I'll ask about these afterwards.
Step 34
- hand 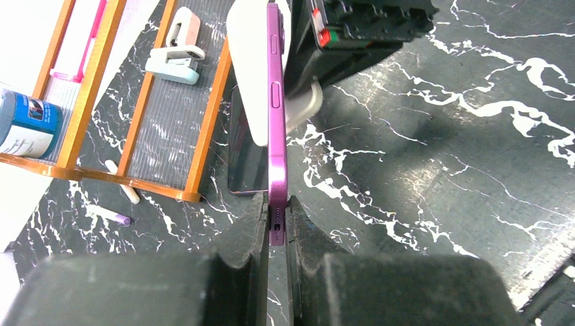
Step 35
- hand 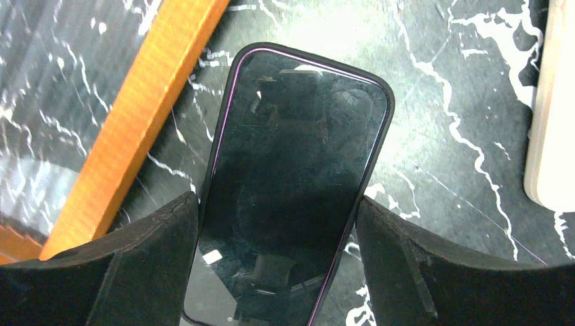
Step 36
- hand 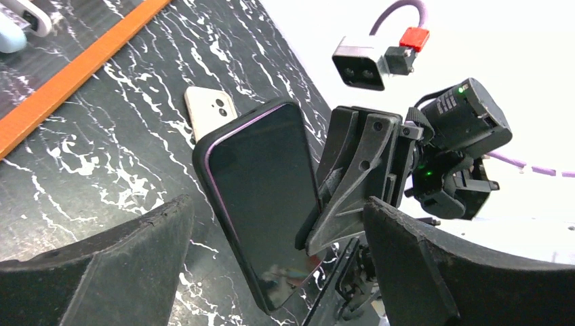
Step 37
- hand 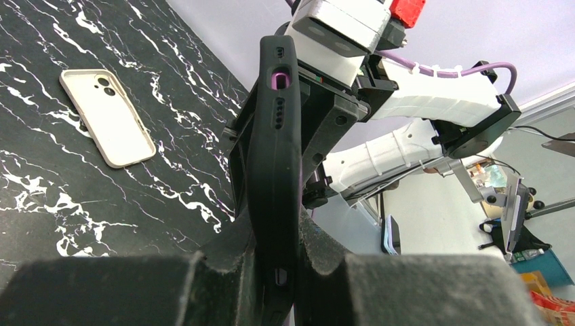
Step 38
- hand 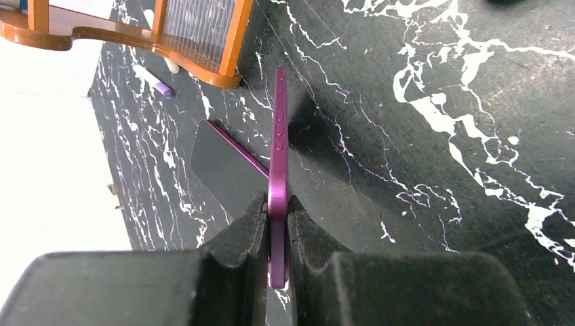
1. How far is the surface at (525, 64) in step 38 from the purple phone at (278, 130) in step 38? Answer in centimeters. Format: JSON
{"value_cm": 12.5}
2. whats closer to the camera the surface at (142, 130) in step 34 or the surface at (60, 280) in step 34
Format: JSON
{"value": "surface at (60, 280) in step 34"}
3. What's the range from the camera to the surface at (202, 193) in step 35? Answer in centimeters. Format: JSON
{"value_cm": 14.4}
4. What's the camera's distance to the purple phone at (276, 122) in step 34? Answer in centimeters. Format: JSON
{"value_cm": 13.4}
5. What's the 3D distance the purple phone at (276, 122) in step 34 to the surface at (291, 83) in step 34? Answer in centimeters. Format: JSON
{"value_cm": 9.7}
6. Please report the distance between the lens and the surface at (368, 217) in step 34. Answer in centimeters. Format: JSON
{"value_cm": 28.8}
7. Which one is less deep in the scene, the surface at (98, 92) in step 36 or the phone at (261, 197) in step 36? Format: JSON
{"value": "phone at (261, 197) in step 36"}
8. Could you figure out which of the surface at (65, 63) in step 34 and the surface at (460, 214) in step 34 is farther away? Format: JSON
{"value": "surface at (65, 63) in step 34"}
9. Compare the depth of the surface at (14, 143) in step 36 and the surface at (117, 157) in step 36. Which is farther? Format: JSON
{"value": "surface at (117, 157) in step 36"}
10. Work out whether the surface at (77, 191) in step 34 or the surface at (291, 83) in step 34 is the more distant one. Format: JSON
{"value": "surface at (77, 191) in step 34"}
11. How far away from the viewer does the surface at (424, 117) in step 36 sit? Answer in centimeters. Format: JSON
{"value_cm": 26.7}
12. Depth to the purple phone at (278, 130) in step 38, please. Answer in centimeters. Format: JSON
{"value_cm": 14.5}
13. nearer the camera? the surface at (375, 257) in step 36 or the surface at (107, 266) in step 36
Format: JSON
{"value": "surface at (107, 266) in step 36"}
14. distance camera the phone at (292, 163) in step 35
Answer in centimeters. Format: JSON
{"value_cm": 13.7}
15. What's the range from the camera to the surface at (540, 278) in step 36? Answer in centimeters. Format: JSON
{"value_cm": 4.6}
